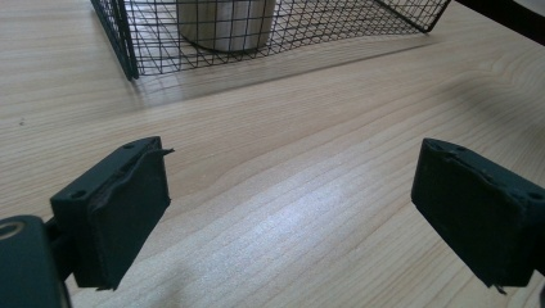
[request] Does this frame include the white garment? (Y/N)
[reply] N
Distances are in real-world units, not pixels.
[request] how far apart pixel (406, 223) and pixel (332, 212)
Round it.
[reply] 5 cm
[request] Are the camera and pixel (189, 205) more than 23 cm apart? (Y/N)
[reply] N
